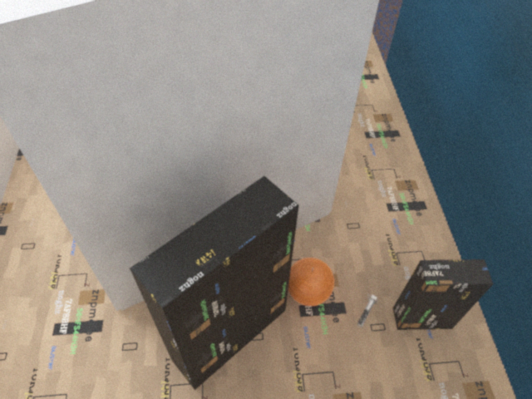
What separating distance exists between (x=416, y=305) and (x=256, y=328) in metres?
0.24

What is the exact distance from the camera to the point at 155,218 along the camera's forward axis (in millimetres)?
622

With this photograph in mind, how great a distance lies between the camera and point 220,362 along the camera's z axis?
0.68 metres

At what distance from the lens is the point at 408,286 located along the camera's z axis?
68.6cm

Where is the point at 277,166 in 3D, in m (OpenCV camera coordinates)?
(0.017, -0.049, 0.677)

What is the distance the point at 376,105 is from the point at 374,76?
11.2cm

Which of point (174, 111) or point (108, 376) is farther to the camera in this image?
point (108, 376)

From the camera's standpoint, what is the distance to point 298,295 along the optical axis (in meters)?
0.73

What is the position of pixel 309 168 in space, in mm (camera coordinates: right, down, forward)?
(70, -50, 725)

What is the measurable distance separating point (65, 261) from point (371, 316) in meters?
0.54

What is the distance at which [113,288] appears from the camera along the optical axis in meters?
0.69

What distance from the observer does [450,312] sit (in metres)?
0.69

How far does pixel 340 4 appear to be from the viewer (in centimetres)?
51.0

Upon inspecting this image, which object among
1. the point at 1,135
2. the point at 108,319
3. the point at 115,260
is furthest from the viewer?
the point at 1,135

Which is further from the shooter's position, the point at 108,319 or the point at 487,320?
the point at 487,320

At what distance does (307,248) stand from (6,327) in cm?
51.9

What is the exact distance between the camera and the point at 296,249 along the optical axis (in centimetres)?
83.1
